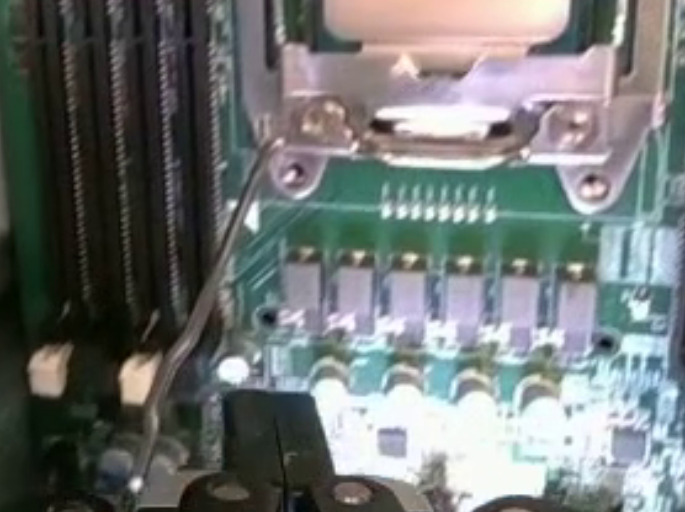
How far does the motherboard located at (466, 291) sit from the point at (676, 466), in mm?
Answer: 56 millimetres
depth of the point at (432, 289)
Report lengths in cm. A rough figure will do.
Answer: 20 centimetres
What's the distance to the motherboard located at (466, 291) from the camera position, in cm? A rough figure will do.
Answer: 19 centimetres
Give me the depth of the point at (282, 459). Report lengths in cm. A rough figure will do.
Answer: 13 centimetres
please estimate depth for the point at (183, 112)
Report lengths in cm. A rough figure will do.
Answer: 19 centimetres
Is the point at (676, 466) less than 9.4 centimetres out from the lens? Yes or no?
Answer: No
